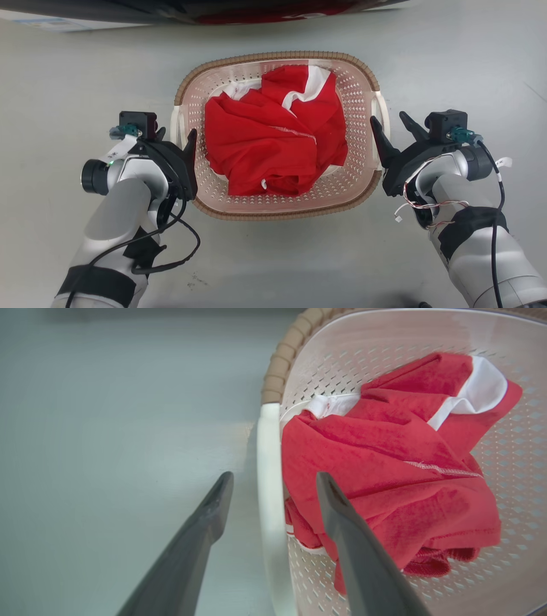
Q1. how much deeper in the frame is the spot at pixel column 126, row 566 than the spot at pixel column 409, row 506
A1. 7.3 cm

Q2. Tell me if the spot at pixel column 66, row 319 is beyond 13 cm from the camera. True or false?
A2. True

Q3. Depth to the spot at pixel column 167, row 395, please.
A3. 23.2 cm

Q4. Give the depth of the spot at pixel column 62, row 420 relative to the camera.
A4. 20.8 cm

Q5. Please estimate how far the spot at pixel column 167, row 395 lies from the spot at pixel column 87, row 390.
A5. 8.1 cm

